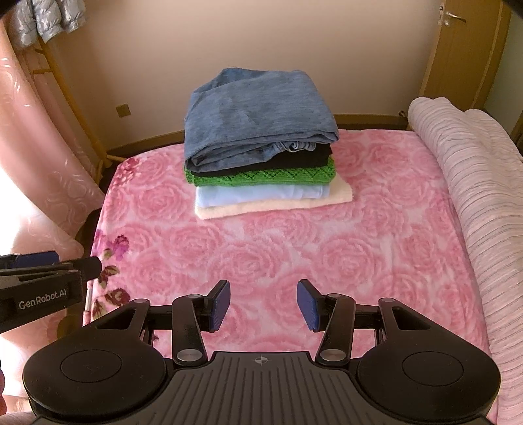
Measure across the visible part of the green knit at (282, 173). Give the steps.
Physical span ≈ 29.3 cm
Edges: (188, 181), (335, 170)
Span in the image = √((335 - 188)² + (181 - 170)²) = 147 px
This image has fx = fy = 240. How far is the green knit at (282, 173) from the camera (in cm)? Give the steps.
Distance from the camera = focal length × physical span / span in the image = 240 × 29.3 / 147 = 47.8 cm
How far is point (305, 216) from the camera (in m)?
0.52
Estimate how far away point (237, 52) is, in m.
1.09
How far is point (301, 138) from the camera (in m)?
0.36
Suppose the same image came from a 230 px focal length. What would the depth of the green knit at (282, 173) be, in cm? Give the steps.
Distance from the camera = focal length × physical span / span in the image = 230 × 29.3 / 147 = 45.8 cm
